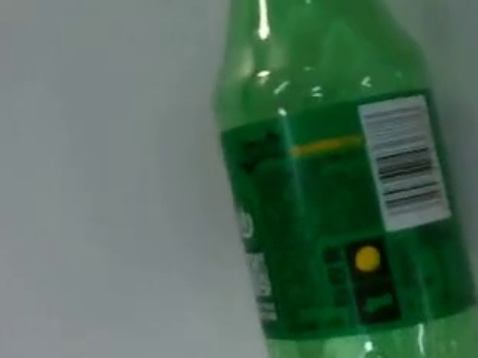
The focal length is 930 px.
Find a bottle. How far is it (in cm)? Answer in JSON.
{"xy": [331, 138], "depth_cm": 24.3}
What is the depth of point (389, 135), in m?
0.24
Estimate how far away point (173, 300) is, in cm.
30.9
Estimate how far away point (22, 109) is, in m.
0.32
